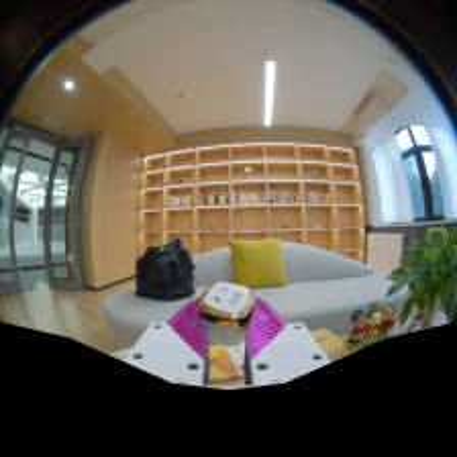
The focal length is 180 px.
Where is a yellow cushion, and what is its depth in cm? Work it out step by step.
Pixel: (256, 264)
Edge pixels: (233, 263), (282, 263)
Size in pixels = 282 - 233 = 49 px
True size ≈ 36.2 cm
Depth = focal length · true size / size in pixels = 180 · 36.2 / 49 = 133.0 cm
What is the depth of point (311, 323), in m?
0.73
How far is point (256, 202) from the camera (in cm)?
274.2
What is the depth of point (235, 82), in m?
1.54
